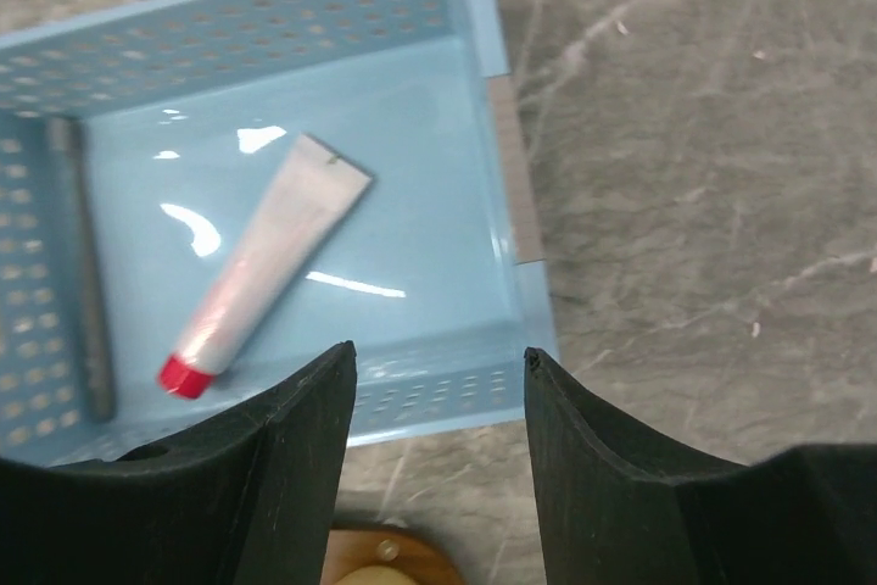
| forward distance from the gripper tips along the gripper's axis to the blue basket at (5, 74) | 16.5 centimeters |
| the blue basket at (5, 74) side relative to gripper (left/right) | left |
